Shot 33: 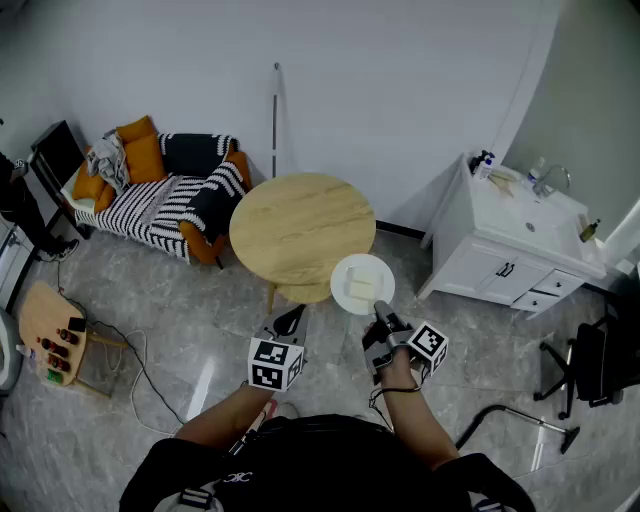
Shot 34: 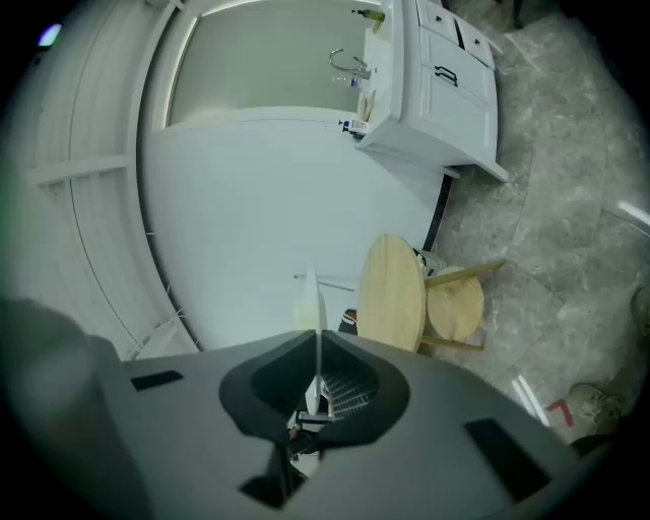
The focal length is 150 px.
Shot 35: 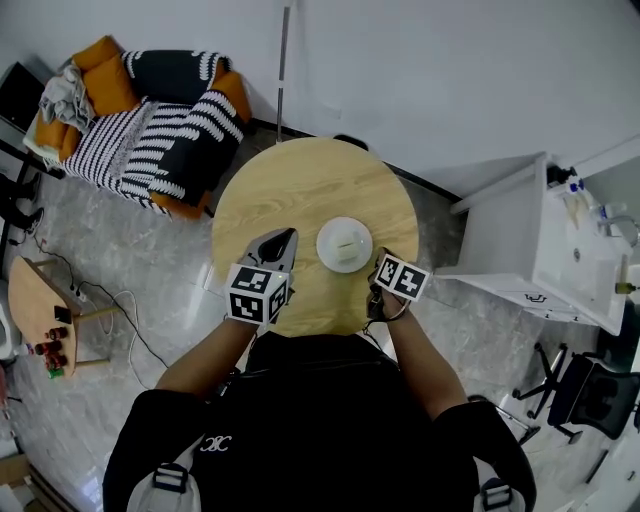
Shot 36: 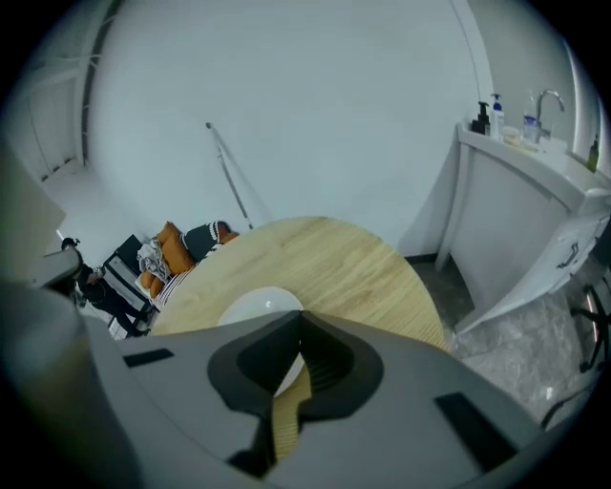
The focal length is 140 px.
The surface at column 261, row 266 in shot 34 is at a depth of 47.8 inches.
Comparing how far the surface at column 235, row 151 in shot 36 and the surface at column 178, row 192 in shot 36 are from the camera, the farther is the surface at column 178, row 192 in shot 36.
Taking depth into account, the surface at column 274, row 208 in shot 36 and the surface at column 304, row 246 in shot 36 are 21.4 inches apart.
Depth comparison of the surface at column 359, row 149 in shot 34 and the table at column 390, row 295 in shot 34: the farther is the surface at column 359, row 149 in shot 34.
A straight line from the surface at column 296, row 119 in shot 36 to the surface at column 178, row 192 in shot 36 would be 37.4 inches long.
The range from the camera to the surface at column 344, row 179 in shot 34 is 36.7 inches.
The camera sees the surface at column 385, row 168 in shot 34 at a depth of 35.3 inches.
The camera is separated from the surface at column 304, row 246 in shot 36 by 10.9 inches.
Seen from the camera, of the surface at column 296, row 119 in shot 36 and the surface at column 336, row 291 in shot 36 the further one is the surface at column 296, row 119 in shot 36.
